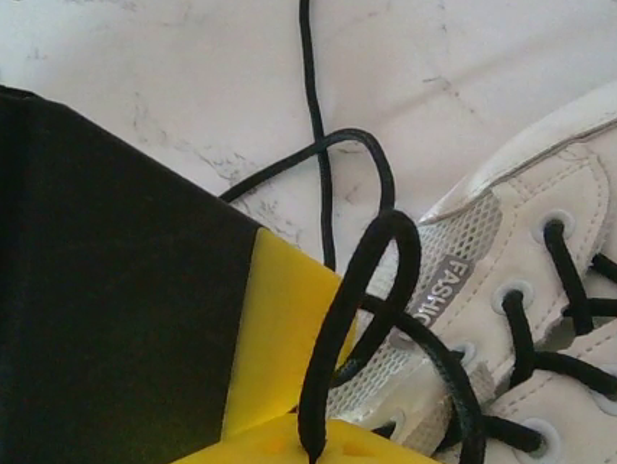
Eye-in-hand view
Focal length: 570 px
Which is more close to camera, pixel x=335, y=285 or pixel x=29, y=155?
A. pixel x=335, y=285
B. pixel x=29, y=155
B. pixel x=29, y=155

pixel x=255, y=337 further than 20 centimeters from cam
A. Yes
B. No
B. No

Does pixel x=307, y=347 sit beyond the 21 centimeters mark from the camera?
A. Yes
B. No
B. No

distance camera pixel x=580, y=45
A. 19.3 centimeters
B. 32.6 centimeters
A. 19.3 centimeters

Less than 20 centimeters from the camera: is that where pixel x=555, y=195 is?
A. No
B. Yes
B. Yes

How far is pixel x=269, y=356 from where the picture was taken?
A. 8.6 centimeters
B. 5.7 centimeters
A. 8.6 centimeters

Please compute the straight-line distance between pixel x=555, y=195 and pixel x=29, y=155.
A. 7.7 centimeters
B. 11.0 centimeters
B. 11.0 centimeters

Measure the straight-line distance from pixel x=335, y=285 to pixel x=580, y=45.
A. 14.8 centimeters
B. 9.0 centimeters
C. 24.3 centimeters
A. 14.8 centimeters

